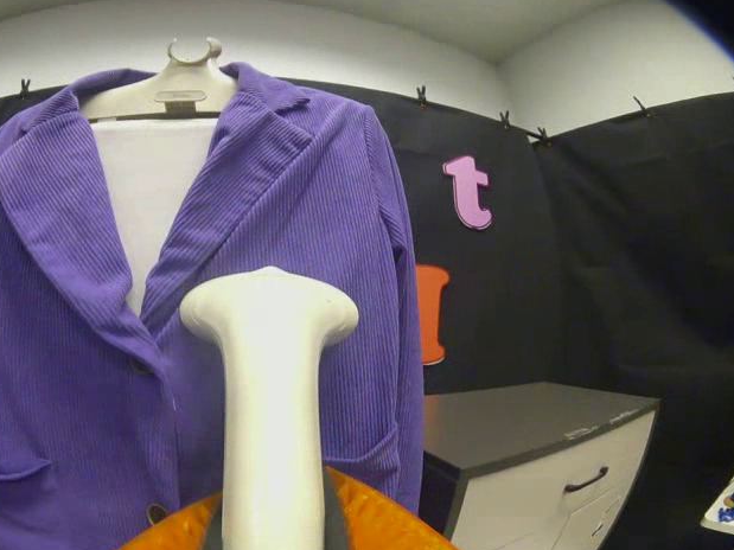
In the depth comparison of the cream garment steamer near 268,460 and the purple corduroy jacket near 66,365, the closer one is the cream garment steamer.
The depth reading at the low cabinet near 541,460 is 35.9 cm.
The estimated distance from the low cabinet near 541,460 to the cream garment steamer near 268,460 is 38.5 cm.
